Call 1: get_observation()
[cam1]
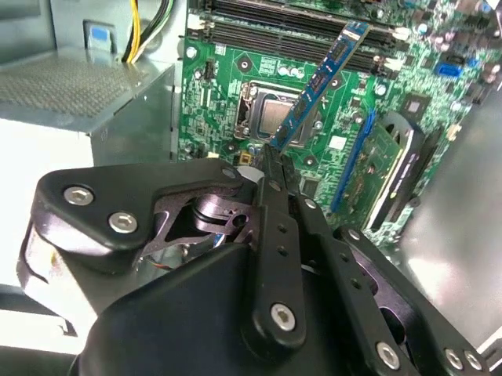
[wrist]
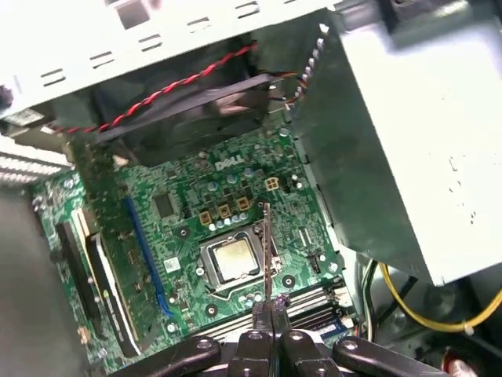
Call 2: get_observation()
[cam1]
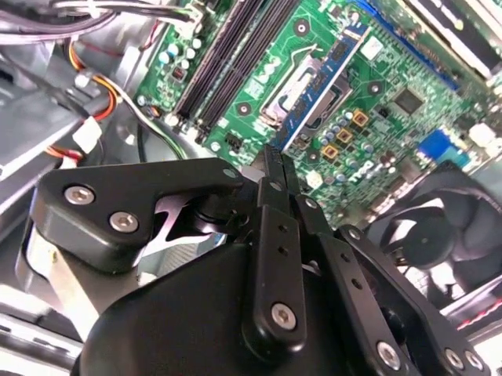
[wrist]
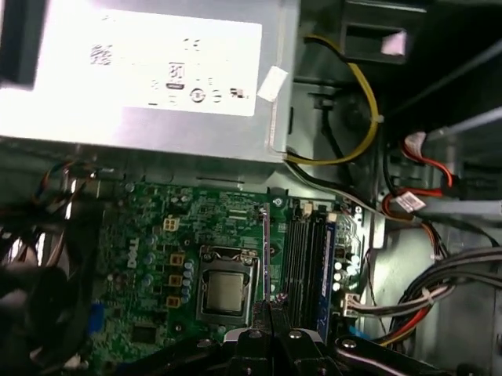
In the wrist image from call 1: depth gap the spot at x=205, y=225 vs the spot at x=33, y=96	6.2 inches
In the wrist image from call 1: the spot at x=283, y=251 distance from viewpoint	11.3 inches
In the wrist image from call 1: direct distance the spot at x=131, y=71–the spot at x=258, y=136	6.4 inches
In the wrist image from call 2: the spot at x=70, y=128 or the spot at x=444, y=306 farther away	the spot at x=444, y=306
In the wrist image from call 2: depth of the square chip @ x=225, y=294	10.6 inches
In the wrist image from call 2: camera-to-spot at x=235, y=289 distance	10.6 inches
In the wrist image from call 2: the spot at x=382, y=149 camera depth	11.3 inches
